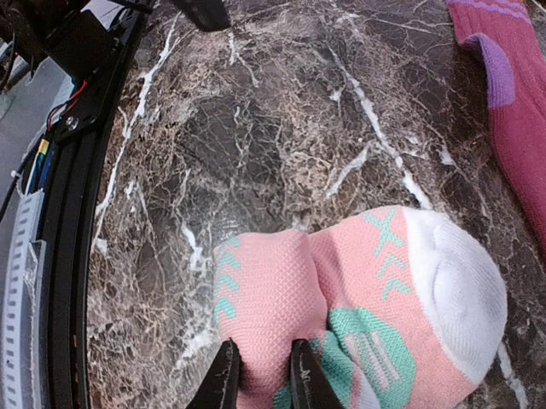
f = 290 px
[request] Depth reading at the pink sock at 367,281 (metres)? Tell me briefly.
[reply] Estimated at 0.096 metres.
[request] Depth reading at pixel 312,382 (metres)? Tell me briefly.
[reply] Estimated at 0.067 metres.
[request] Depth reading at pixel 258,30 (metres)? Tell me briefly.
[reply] Estimated at 0.208 metres.
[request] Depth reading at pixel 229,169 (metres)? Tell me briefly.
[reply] Estimated at 0.160 metres.
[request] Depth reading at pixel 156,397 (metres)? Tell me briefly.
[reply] Estimated at 0.121 metres.
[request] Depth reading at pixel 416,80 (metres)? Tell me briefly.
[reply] Estimated at 0.147 metres.
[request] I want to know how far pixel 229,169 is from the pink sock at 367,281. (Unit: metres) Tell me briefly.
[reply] Best guess: 0.097 metres.
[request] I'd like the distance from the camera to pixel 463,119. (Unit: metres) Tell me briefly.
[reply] About 0.129 metres from the camera.
